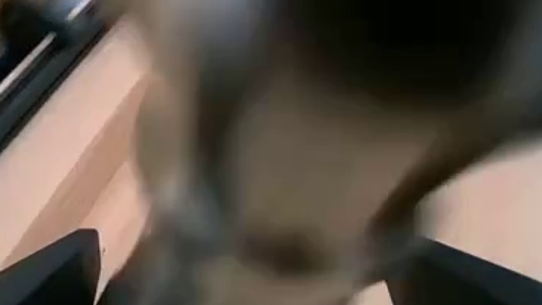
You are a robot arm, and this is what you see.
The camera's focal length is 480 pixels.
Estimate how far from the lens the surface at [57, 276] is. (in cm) 7.6
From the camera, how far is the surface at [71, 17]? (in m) 0.442
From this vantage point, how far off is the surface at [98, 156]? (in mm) 344
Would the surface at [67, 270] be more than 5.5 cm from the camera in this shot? yes
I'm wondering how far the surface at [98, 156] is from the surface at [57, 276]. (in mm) 285
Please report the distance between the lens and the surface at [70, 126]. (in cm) 35.9
